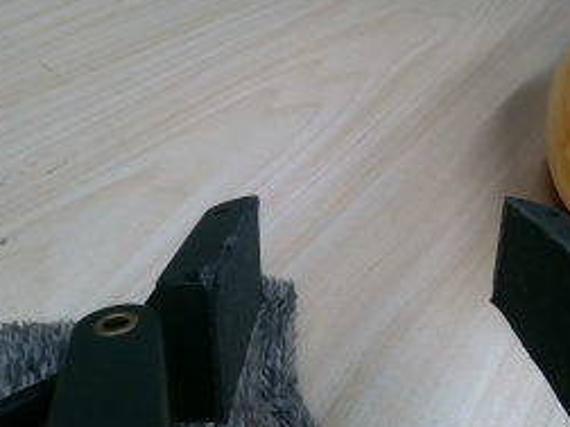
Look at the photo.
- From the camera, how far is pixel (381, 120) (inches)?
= 9.4
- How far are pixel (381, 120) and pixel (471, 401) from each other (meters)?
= 0.135
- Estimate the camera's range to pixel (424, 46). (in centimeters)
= 28.4
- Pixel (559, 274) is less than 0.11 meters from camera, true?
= yes
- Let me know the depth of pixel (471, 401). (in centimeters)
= 16.1
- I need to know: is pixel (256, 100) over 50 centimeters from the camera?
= no
